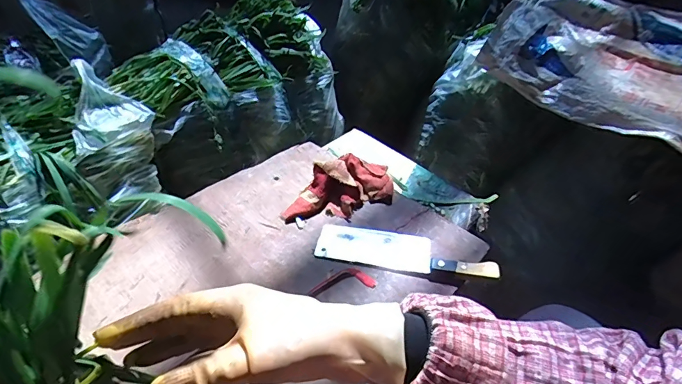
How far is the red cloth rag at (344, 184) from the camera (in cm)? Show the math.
Opposite edges: (280, 215), (393, 186)
Physical span ≈ 20.5 cm
Apparent span = √((393 − 280)² + (215 − 186)²) = 117 px
Focal length ≈ 400 px
Distance = focal length × physical span / apparent span = 400 × 20.5 / 117 = 70.1 cm
